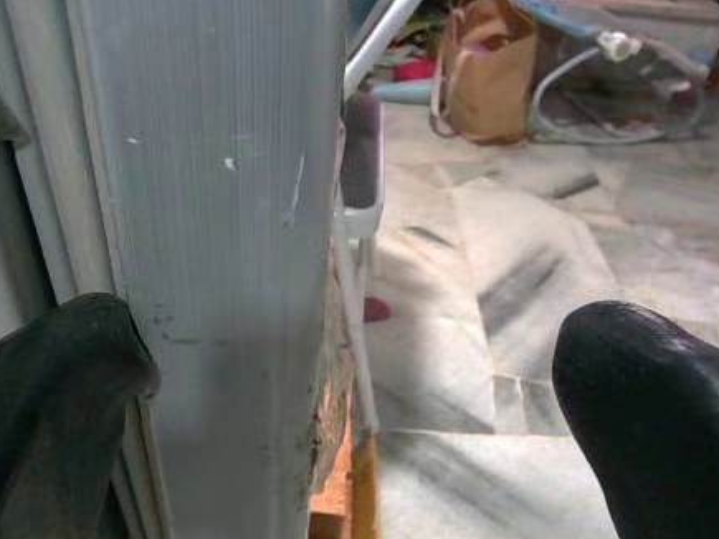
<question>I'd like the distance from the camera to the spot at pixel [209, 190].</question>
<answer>Maybe 10 cm.</answer>
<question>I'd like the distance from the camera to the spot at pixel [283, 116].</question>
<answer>Maybe 9 cm.</answer>
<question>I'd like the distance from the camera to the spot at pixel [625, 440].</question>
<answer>Maybe 8 cm.</answer>
